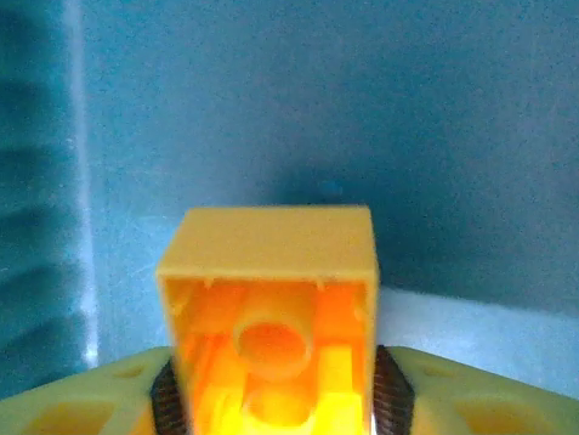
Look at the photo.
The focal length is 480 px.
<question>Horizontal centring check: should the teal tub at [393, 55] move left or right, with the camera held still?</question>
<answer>left</answer>
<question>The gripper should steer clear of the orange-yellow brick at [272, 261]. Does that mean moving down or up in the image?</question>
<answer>down</answer>
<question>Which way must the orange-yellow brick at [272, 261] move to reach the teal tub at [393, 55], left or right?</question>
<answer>right</answer>
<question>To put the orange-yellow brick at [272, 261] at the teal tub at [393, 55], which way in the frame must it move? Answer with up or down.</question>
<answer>up</answer>
